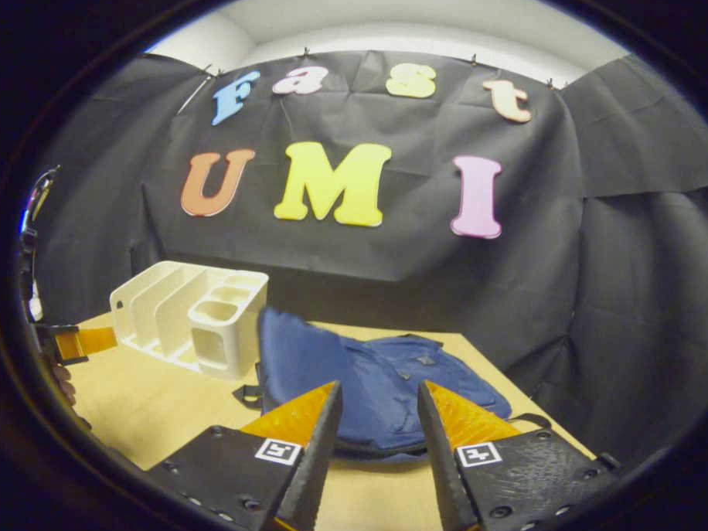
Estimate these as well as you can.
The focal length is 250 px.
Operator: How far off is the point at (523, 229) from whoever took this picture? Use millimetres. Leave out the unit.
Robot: 725
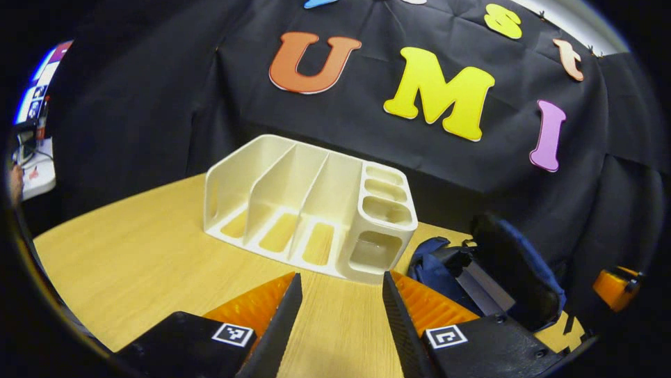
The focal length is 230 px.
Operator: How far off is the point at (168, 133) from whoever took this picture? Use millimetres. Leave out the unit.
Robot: 633
